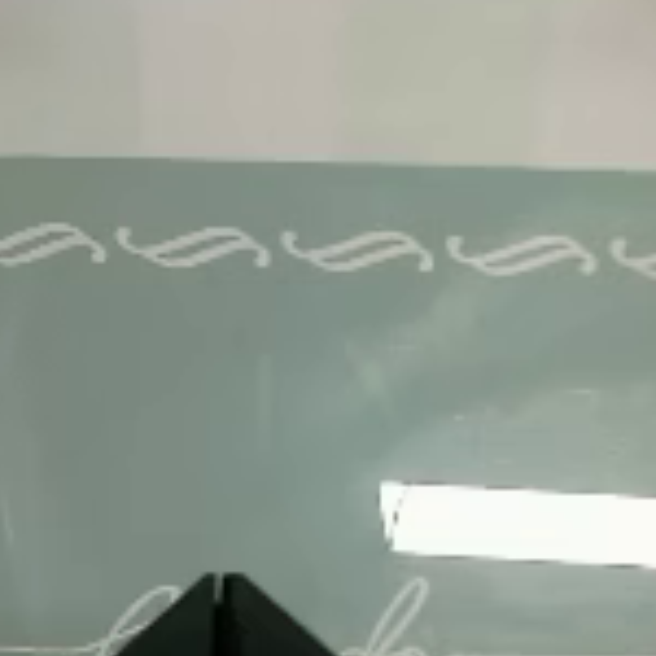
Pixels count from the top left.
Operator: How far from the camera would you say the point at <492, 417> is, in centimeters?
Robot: 27.4
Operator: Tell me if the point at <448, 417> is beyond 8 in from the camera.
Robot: Yes.
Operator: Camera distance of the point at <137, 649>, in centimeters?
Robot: 15.0
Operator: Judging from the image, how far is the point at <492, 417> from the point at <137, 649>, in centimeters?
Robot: 14.6
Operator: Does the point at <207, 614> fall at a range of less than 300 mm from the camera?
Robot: Yes.
